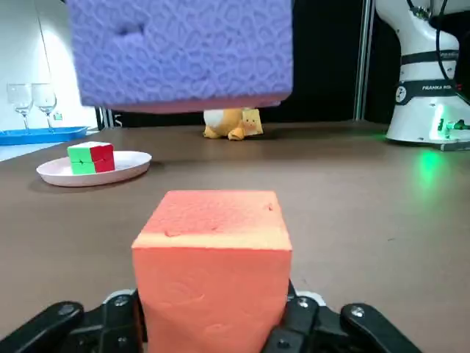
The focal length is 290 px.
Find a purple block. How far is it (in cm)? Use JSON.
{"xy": [181, 51], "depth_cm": 7.8}
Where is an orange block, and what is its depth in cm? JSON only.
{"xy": [213, 258], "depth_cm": 10.8}
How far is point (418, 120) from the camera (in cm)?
65.3
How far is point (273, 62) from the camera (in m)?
0.08
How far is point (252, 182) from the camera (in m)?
0.44
